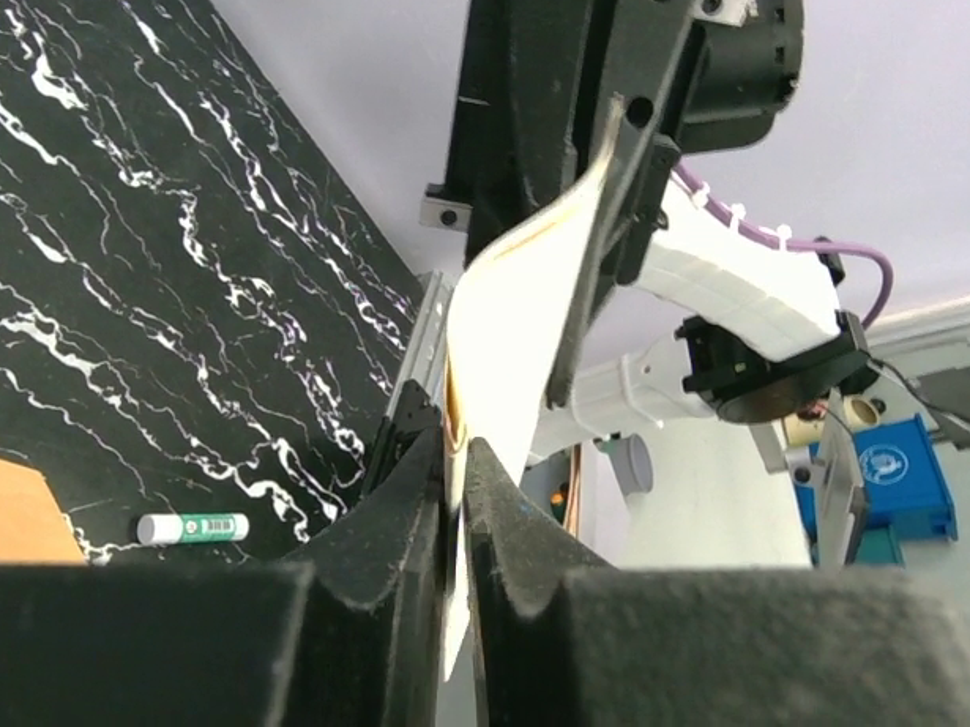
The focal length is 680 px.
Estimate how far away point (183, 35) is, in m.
0.62
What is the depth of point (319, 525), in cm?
60.5
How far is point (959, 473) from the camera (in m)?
2.74
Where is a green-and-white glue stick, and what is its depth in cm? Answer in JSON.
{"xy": [166, 529], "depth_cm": 45.6}
